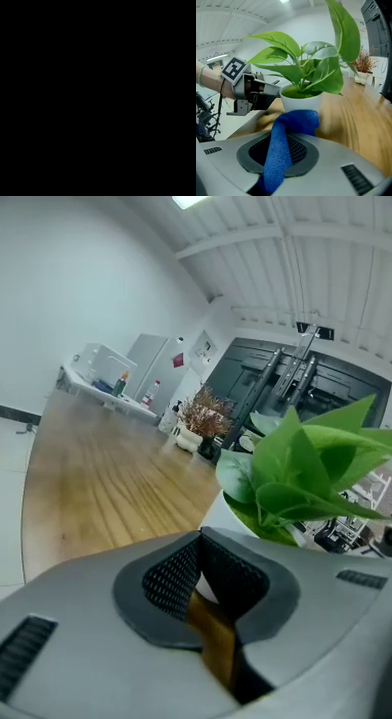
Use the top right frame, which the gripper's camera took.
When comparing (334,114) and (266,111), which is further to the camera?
(266,111)

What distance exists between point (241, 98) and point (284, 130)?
0.424 ft

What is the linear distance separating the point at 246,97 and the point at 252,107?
3.7cm

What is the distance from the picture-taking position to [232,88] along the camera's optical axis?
0.10 m

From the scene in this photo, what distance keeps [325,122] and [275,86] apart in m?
0.17

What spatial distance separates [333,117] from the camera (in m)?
0.17

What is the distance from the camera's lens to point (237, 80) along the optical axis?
0.329 ft

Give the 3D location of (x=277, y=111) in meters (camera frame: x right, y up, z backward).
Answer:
(-0.061, -0.051, -0.217)

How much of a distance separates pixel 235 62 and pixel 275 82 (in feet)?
3.20

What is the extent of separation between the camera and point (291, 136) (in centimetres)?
8.0

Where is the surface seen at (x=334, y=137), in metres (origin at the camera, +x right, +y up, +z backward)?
(0.092, -0.085, -0.117)

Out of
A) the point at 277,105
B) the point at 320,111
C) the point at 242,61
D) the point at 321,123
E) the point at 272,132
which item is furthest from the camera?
the point at 277,105

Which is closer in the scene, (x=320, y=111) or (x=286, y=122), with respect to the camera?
(x=286, y=122)

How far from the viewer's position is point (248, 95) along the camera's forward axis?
132mm

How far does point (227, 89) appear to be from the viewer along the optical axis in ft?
0.33

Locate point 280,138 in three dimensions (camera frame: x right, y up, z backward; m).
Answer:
(-0.017, -0.054, -0.073)

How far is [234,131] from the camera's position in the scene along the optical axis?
5.54 inches

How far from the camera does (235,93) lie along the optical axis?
0.10 m

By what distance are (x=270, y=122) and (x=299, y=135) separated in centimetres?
12.1

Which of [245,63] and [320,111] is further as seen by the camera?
[320,111]

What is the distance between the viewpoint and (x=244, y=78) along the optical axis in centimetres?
11.0

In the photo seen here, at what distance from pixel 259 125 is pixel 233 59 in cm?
20.8

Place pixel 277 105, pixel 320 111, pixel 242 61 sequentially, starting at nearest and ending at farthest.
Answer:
pixel 242 61
pixel 320 111
pixel 277 105
